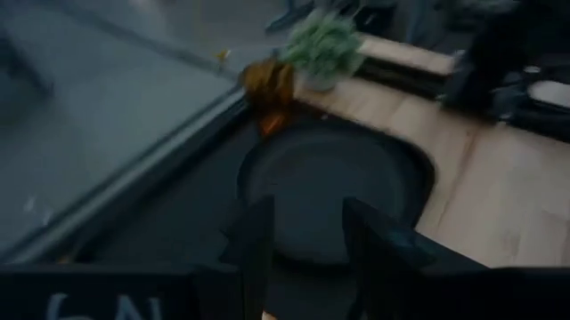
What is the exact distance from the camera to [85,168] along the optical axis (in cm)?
151.3

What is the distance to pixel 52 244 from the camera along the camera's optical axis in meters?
0.377

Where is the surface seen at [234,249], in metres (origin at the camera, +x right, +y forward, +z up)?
(-0.012, 0.066, -0.020)

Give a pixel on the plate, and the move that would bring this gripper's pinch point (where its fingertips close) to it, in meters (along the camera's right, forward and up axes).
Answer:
(334,181), offset (0.063, 0.336, -0.010)

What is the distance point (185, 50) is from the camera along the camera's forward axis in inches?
92.52

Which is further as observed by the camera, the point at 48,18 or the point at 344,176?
the point at 48,18

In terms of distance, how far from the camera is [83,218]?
396mm

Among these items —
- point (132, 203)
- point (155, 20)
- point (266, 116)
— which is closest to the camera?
point (132, 203)

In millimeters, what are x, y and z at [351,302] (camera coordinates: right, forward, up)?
(74, 329, -161)

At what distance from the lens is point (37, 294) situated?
0.111 feet

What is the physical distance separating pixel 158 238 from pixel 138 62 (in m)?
2.235

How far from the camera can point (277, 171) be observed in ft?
1.526

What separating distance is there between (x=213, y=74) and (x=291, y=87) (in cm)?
173.0

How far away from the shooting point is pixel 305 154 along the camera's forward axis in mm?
486

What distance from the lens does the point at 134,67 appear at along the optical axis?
2164 millimetres

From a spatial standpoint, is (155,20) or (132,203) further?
(155,20)

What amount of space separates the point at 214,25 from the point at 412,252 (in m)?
3.088

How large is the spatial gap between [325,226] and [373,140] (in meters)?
0.181
